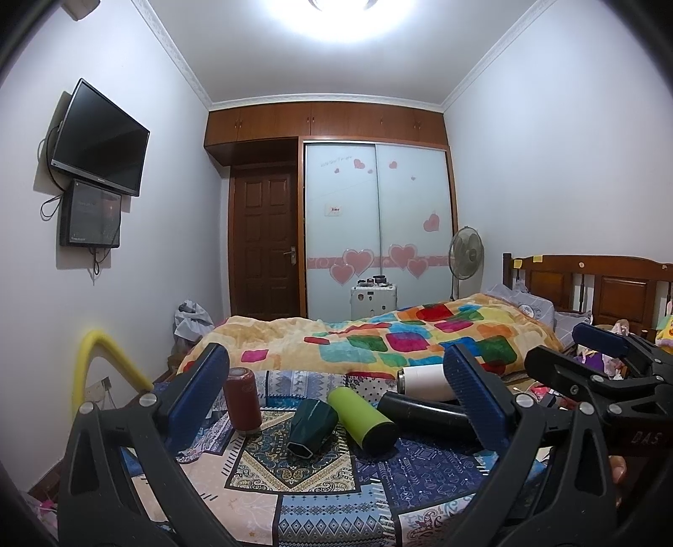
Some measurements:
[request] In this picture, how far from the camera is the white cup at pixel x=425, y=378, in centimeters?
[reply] about 45.7 centimeters
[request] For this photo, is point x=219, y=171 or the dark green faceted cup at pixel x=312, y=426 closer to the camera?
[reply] the dark green faceted cup at pixel x=312, y=426
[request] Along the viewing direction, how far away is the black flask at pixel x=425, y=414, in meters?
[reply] about 0.356 meters
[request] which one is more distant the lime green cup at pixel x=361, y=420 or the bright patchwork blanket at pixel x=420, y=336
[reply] the bright patchwork blanket
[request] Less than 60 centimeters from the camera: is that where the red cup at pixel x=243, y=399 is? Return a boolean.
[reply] true
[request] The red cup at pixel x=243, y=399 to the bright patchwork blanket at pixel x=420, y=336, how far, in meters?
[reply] about 0.810 meters
